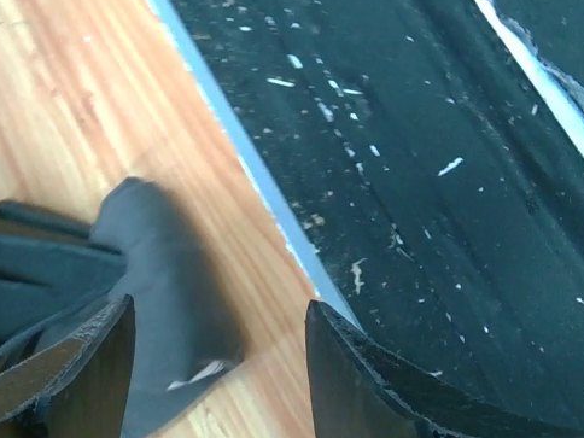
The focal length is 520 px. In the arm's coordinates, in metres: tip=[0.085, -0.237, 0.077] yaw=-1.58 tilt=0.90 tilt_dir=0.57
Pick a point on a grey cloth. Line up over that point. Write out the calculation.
Grey cloth: at (188, 340)
Going straight down, the gripper lands at: (334, 264)
Offset right in the image ≈ -0.040 m
Offset up in the image ≈ -0.027 m
Image right, in the arm's axes = (cos(yaw), sin(yaw)) = (cos(-1.58), sin(-1.58)) = (-0.009, -1.000)
Image up, in the arm's axes = (-sin(yaw), cos(yaw)) = (1.000, -0.009)
Move = offset right × image right + offset up × image up = -0.040 × (-0.009, -1.000) + (-0.027) × (1.000, -0.009) = (-0.027, 0.040) m
Goal = tip + move = (0.085, -0.237) + (-0.027, 0.040) = (0.058, -0.197) m
Distance to move = √((-0.027)² + 0.040²) = 0.048 m
Lined up before the move (within 0.02 m)? 0.048 ≥ 0.02, so no
